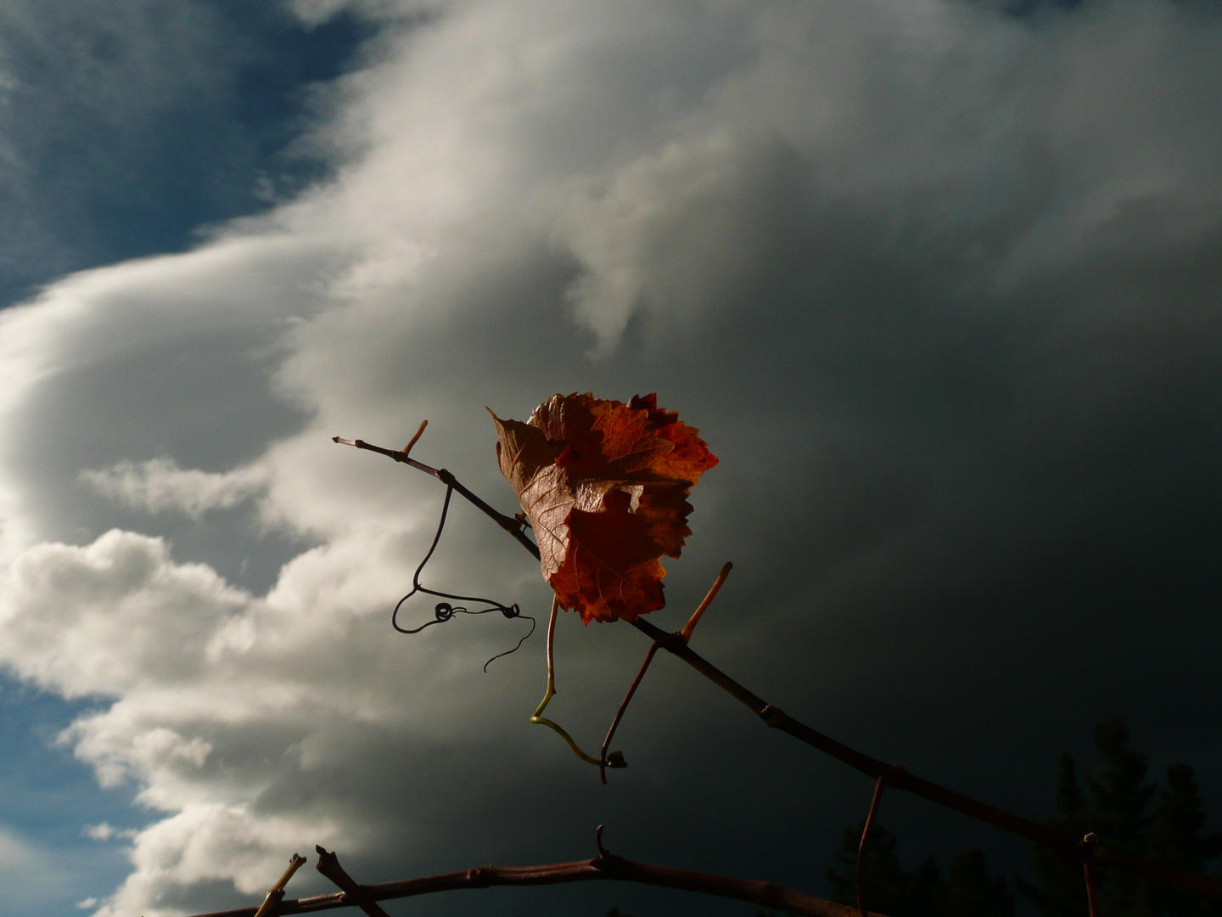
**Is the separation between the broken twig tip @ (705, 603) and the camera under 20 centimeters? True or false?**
false

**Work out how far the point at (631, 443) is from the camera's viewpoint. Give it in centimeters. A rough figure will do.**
Roughly 44 centimeters from the viewpoint.

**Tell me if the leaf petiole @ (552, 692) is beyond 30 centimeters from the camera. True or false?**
true

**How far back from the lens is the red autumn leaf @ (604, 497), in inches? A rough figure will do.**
The red autumn leaf @ (604, 497) sits about 17 inches away.

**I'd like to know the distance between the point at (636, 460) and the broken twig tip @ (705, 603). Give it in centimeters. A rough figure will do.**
Straight line: 7 centimeters.

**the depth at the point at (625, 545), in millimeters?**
Roughly 427 millimeters from the viewpoint.

